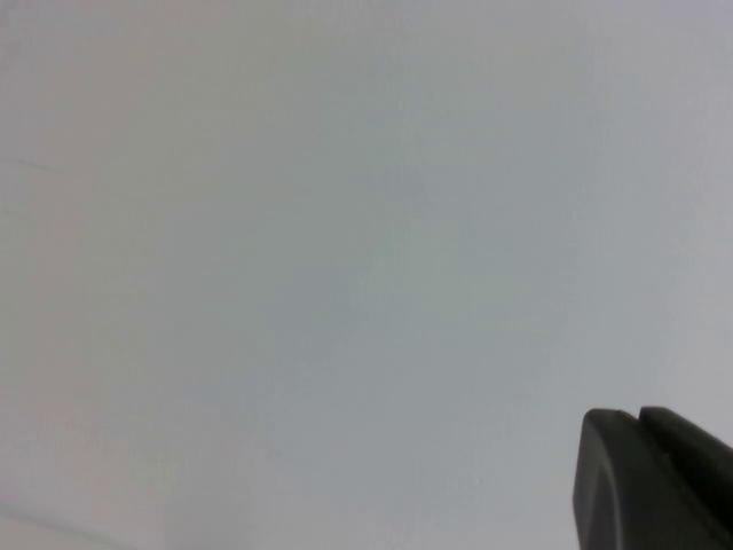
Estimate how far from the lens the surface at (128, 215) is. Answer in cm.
56.0 cm, roughly.

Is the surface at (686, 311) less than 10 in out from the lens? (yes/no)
no

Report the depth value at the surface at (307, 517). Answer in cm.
Approximately 60.3 cm.

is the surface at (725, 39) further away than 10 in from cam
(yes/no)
yes

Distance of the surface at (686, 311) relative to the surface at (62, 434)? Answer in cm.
Close to 52.6 cm.

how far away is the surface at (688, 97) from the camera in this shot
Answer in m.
0.505 m.

